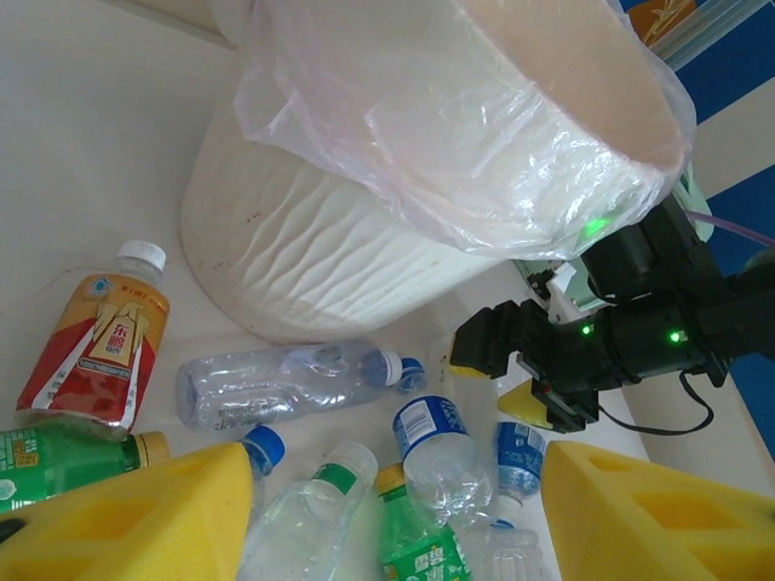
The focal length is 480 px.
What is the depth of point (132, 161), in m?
0.400
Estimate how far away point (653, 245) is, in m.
0.311
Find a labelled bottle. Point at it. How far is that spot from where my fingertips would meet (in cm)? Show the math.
Where the fingertips would meet: pixel (396, 466), depth: about 9.4 cm
Labelled bottle: pixel (90, 375), depth: about 26.3 cm
Forward = object depth - fingertip depth = 26.3 - 9.4 = 16.9 cm
Right of the fingertips: about -16.8 cm
Down from the fingertips: about 1.3 cm
Total distance = sqrt(forward^2 + right^2 + down^2) = sqrt(16.9^2 + (-16.8)^2 + 1.3^2) = 23.9 cm
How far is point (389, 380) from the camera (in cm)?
41.1
